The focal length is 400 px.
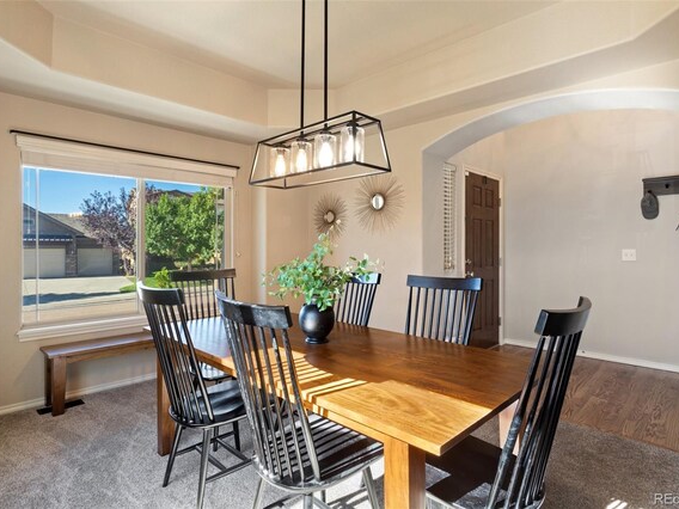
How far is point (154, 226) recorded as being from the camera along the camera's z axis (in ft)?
12.6

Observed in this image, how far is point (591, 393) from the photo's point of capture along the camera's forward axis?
10.9 feet

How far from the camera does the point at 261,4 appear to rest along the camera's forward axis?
244 cm

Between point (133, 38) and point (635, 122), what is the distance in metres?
4.72

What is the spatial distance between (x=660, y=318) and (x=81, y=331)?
5.46 metres

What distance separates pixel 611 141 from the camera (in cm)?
425

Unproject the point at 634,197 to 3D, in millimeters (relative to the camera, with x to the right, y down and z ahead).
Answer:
(3107, -598, 4116)

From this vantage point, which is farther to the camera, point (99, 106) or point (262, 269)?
point (262, 269)

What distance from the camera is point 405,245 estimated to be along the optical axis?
3759 millimetres

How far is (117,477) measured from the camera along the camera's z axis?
7.13 feet

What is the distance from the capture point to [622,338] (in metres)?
4.19

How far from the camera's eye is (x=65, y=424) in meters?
2.82

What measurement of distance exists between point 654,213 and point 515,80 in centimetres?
252

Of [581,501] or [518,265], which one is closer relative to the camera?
[581,501]

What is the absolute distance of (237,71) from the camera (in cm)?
339

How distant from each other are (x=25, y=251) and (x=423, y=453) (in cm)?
340

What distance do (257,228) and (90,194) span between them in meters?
1.57

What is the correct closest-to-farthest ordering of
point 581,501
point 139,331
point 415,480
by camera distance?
point 415,480 → point 581,501 → point 139,331

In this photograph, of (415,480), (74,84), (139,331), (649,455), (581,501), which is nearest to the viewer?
(415,480)

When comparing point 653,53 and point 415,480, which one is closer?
point 415,480

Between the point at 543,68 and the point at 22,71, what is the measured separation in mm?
3336

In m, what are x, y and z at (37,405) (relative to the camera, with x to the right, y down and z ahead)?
(-2.34, 1.18, 3.15)

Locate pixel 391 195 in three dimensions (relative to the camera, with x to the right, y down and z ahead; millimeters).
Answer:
(509, -577, 3866)
